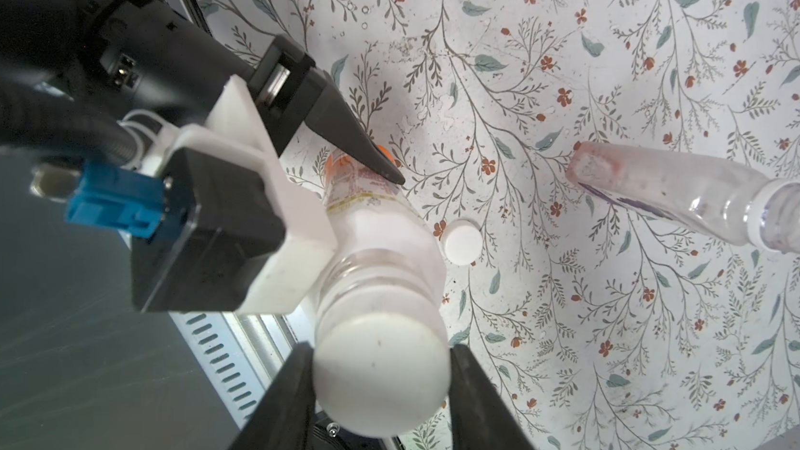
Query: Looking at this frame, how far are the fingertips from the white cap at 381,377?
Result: 1.0 cm.
